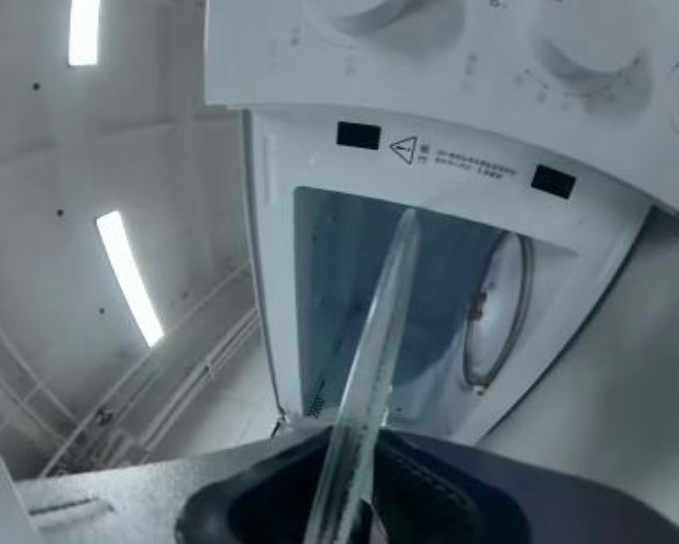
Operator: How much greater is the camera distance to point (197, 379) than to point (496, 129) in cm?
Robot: It's 215.7 centimetres deeper.
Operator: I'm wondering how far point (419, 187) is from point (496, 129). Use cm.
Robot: Somewhere around 4.4 centimetres.
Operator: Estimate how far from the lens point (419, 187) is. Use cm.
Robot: Roughly 11.3 centimetres.
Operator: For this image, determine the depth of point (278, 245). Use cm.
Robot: Somewhere near 15.2 centimetres.
